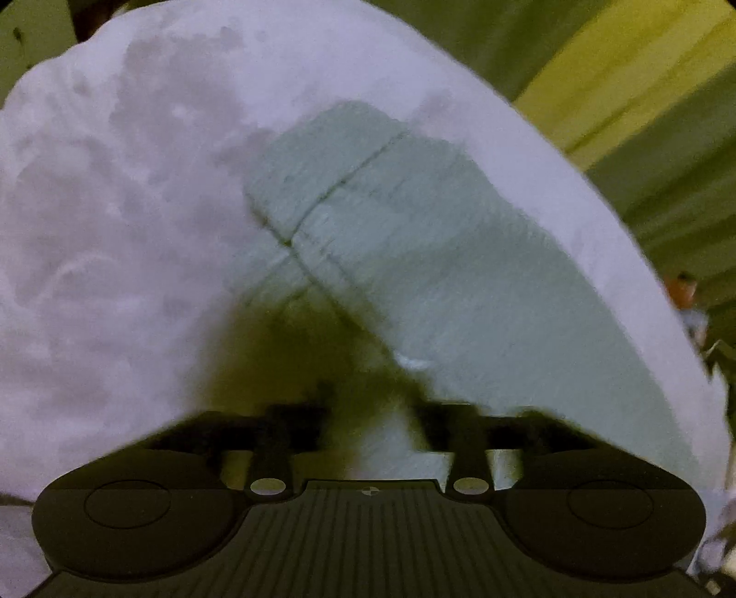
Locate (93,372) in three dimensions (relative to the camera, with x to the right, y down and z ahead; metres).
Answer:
(-0.178, 0.040, 0.164)

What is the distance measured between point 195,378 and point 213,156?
0.16 m

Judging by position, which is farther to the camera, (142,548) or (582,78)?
(582,78)

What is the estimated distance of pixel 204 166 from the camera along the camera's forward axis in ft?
0.70

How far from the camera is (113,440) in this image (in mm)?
159

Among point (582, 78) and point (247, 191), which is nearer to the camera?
point (247, 191)

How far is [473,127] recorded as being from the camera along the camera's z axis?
1.003 ft

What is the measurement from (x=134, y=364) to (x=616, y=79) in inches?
44.67

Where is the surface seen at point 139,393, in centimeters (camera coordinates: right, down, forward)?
(-14.3, 5.2, 17.4)

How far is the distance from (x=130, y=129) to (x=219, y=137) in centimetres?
8.0

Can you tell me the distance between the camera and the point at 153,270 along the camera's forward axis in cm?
19.0

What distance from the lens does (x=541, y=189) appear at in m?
0.33

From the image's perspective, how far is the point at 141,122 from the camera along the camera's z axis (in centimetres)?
19.8

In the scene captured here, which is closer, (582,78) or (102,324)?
(102,324)

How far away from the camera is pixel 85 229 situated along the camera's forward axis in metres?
0.17

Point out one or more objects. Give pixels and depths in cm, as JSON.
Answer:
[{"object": "pants", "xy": [414, 253], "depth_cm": 24.2}]

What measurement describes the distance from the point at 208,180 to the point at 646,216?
52.23 inches

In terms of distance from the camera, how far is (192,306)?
196 mm
